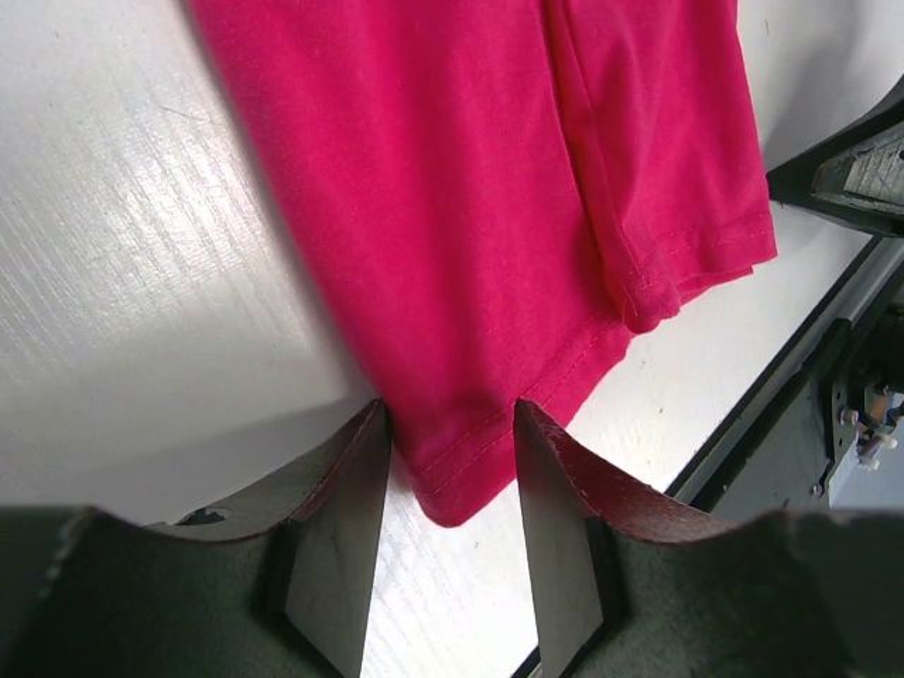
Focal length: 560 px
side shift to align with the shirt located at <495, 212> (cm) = right 1.2
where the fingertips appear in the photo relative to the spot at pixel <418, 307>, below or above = below
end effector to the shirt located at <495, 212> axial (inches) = 1.6
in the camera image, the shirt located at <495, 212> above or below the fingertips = above
